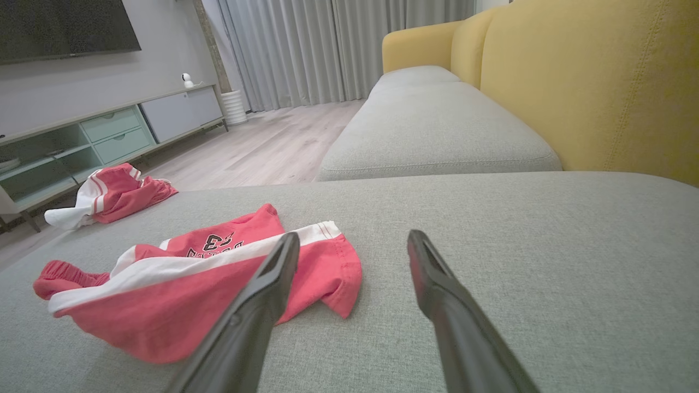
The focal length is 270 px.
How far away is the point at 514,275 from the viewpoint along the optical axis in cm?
23.0

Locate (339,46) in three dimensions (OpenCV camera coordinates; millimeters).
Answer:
(-126, -2128, 3293)

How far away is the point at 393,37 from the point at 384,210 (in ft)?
8.758

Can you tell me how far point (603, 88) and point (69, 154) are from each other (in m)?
2.487

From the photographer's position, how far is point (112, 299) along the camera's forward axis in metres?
0.180

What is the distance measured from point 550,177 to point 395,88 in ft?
3.966

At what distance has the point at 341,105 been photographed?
3336 mm

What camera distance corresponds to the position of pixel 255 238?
0.296 m

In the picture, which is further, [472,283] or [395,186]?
[395,186]

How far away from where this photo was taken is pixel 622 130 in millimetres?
442

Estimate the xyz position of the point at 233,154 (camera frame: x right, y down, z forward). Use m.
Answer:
(-0.929, -0.510, 2.137)

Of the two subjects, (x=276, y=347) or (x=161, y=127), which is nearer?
(x=276, y=347)

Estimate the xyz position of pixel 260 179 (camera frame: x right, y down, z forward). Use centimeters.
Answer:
(-53.0, -23.3, 158.7)

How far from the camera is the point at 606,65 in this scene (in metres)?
0.440

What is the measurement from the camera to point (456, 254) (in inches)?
10.22

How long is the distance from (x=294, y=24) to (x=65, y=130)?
8.874 ft

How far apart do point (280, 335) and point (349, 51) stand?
148.23 inches

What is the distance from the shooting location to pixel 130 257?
0.227 m

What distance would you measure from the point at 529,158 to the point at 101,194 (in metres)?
0.821

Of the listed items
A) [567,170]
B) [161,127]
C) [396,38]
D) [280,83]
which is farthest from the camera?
[280,83]

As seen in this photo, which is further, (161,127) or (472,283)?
(161,127)

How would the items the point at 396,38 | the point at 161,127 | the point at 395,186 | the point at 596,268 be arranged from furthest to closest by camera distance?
the point at 396,38, the point at 161,127, the point at 395,186, the point at 596,268

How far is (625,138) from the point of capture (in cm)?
44.2
